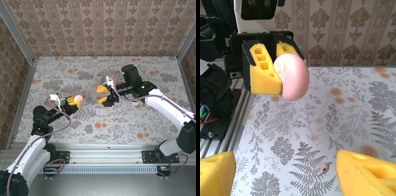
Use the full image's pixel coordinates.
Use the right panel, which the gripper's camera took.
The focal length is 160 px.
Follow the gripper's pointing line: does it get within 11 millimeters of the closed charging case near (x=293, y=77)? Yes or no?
no
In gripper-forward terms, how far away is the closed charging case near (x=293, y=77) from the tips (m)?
0.073 meters
